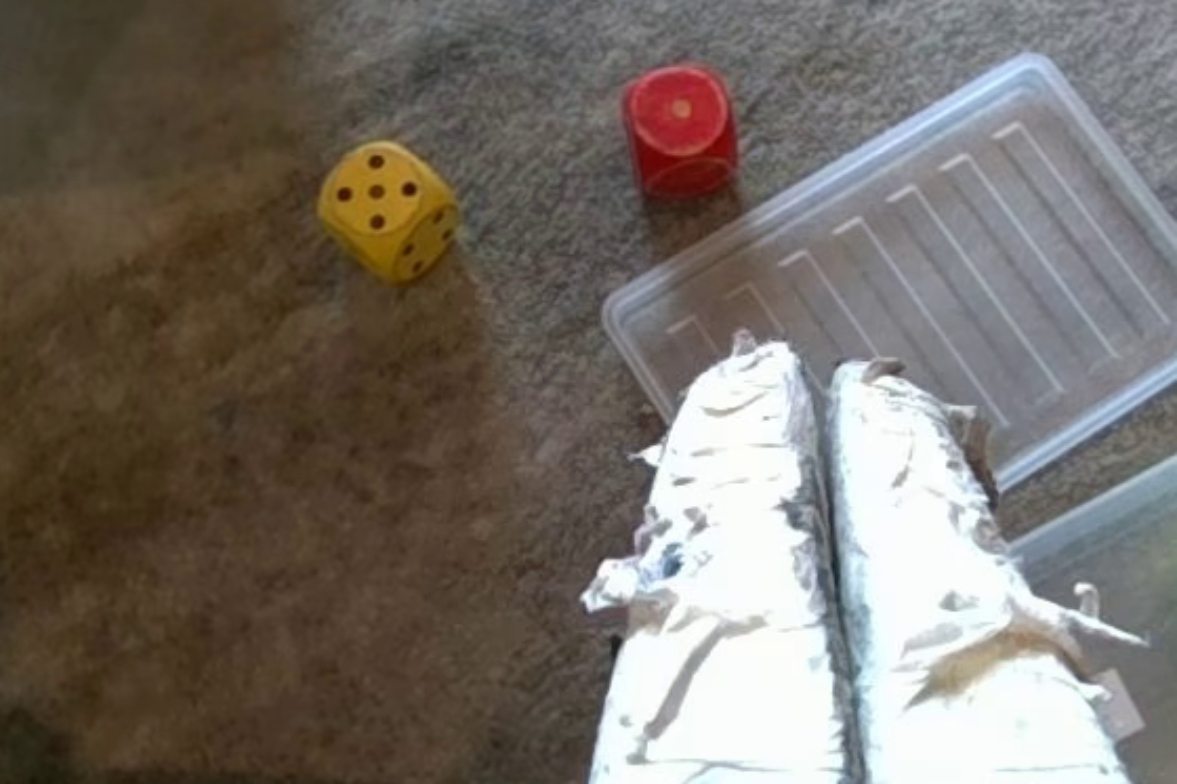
Q: If this photo were rotated 90 degrees clockwise, would the lid at (978,255) be above or below the yellow die at (389,213)?
A: below
Q: Drag the yellow die at (389,213) horizontally toward the nearest side edge of the frame. Which of its sides is at the front, right or left?
A: left
Q: If rows were numbered upward starting from the bottom edge, which of the lid at (978,255) or the red die at (679,101) would be in a lower-numbered row?
A: the lid
Q: If the gripper were lined up over the red die at (679,101) but meant to reach the lid at (978,255), which way should it shift in the image, left or right?
A: right
